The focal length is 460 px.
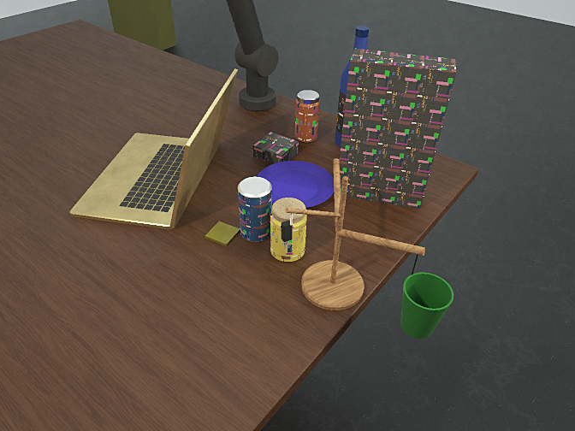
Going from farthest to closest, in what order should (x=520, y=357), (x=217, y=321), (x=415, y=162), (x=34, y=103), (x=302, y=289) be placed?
(x=520, y=357)
(x=34, y=103)
(x=415, y=162)
(x=302, y=289)
(x=217, y=321)

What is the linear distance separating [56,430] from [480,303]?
5.274 ft

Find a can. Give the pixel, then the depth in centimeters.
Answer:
(255, 208), 88.9 centimeters

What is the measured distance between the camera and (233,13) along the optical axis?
1.199 m

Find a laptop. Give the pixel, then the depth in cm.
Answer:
(156, 173), 110.9 cm

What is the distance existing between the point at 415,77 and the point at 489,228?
1.527 meters

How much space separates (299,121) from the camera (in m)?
1.212

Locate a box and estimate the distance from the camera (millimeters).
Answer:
(393, 124), 932 millimeters

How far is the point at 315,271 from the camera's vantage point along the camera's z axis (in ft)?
2.863

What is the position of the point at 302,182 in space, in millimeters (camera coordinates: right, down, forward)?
(36, -78, 1106)

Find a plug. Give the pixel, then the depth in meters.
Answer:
(286, 233), 0.712 meters

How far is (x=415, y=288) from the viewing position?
75.6cm

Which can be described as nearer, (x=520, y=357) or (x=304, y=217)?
(x=304, y=217)

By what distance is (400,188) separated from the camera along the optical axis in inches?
40.25

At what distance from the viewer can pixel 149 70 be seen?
5.241ft

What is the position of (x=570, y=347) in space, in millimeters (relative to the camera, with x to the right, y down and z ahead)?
(1021, 478, 1687)

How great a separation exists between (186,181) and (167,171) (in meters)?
0.218

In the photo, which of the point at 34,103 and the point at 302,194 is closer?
the point at 302,194

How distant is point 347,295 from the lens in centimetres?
83.0

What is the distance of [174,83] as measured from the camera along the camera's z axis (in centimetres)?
152.3

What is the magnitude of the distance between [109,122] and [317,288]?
2.740 feet
